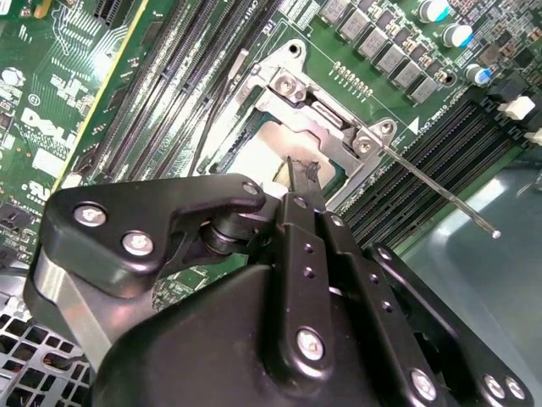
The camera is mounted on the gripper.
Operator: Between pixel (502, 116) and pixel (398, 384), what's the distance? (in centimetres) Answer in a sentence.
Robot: The vector from pixel (502, 116) to pixel (398, 384) has a length of 12.7 cm.
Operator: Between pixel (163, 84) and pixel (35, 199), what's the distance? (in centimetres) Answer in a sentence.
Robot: The vector from pixel (163, 84) to pixel (35, 199) has a length of 10.0 cm.
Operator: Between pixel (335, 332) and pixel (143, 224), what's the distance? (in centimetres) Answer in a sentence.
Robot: The vector from pixel (335, 332) to pixel (143, 224) has a length of 5.1 cm.
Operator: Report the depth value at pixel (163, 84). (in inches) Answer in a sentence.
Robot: Along the camera's viewing axis, pixel (163, 84) is 5.7 in out.
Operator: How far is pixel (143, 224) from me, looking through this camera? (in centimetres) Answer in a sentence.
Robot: Pixel (143, 224) appears at a camera distance of 7.5 cm.
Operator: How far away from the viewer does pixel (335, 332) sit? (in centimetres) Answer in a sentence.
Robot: In camera coordinates, pixel (335, 332) has a depth of 7.9 cm.
